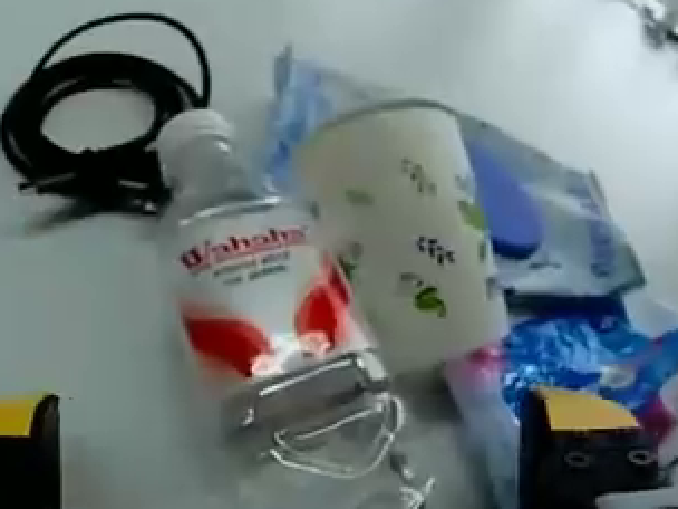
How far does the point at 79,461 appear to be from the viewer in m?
0.128

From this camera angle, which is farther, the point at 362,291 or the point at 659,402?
the point at 659,402

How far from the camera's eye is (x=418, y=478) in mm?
161

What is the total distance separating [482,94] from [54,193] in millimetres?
300

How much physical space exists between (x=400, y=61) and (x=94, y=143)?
0.744 feet

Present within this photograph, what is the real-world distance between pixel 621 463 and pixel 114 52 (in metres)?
0.309

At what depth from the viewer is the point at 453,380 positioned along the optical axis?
177 millimetres

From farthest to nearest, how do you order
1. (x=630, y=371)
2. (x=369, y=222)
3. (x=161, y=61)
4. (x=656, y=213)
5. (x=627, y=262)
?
(x=656, y=213), (x=161, y=61), (x=627, y=262), (x=630, y=371), (x=369, y=222)

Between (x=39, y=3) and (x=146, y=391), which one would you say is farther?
(x=39, y=3)

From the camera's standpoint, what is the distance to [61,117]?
207 millimetres

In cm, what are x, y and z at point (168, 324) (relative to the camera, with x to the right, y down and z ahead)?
(-6.3, 2.7, 16.7)

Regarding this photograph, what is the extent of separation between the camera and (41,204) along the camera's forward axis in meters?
0.176

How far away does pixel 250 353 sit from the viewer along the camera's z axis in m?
0.115

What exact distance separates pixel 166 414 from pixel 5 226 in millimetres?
107

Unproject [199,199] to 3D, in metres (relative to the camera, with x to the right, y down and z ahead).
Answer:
(-0.043, -0.016, 0.140)

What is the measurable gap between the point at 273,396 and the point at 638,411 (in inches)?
6.41

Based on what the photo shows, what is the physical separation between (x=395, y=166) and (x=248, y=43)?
20.0 cm

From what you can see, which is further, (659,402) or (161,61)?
(161,61)

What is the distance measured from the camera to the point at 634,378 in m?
0.189

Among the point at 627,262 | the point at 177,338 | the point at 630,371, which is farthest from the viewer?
the point at 627,262

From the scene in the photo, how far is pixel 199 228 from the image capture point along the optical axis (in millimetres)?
129

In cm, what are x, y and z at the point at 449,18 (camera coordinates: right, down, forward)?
(11.4, -22.4, 41.3)

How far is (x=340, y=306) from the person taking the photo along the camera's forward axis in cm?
12.8
